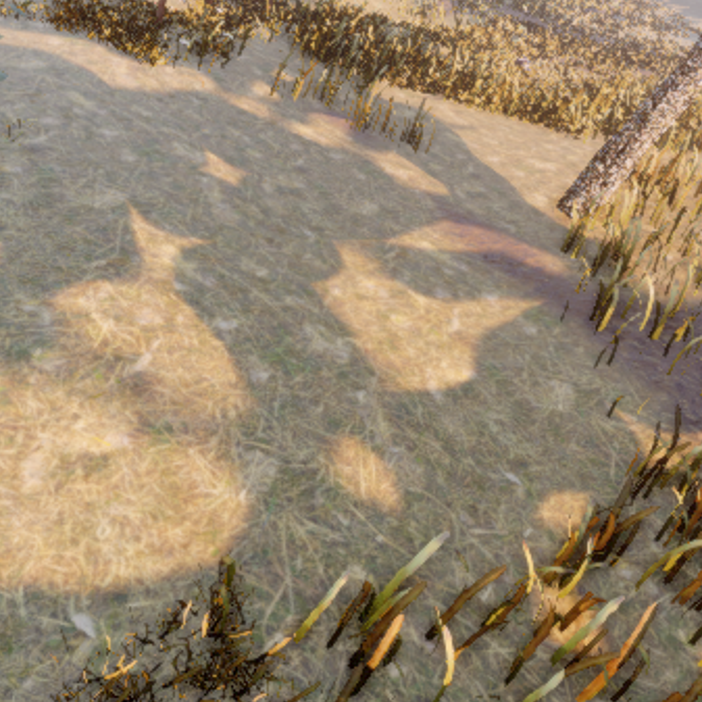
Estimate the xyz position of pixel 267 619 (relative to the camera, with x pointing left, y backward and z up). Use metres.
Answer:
(0.72, -5.73, -2.17)

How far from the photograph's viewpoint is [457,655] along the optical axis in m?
6.04

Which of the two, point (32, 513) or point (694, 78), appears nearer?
point (32, 513)

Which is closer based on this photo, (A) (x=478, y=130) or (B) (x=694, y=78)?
(B) (x=694, y=78)

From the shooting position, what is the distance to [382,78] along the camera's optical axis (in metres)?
19.9

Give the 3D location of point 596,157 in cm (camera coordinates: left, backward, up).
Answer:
(-518, -1424, 419)

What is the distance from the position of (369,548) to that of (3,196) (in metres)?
6.43

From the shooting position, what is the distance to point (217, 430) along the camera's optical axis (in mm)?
6972

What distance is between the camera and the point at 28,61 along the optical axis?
1201 centimetres

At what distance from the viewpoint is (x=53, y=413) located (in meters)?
6.30

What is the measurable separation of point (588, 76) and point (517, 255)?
737 inches

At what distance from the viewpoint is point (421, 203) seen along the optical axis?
13568mm

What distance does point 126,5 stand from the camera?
1540 cm

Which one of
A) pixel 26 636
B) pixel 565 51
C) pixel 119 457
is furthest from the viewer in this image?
pixel 565 51

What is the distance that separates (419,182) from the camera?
14490 mm

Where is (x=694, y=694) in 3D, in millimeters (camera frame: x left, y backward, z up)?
(-2657, -5774, -2644)

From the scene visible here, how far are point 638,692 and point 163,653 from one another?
14.1ft

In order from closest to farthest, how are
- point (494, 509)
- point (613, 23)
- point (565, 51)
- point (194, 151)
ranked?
point (494, 509) < point (194, 151) < point (565, 51) < point (613, 23)

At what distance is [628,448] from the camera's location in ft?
30.3

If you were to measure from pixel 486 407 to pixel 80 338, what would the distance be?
5.17 m

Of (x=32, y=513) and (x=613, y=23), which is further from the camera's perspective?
(x=613, y=23)

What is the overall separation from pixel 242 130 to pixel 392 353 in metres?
6.67

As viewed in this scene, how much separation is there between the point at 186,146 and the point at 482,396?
6.79 metres
